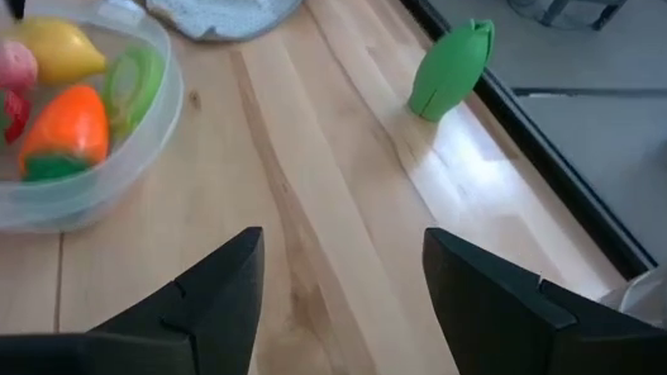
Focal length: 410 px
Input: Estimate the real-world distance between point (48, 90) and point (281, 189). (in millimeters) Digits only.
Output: 165
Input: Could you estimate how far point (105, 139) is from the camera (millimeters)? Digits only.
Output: 223
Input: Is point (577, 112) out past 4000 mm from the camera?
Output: No
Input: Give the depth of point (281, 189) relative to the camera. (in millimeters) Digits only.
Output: 281
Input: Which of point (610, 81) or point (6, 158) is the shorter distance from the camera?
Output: point (6, 158)
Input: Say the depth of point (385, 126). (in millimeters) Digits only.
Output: 356
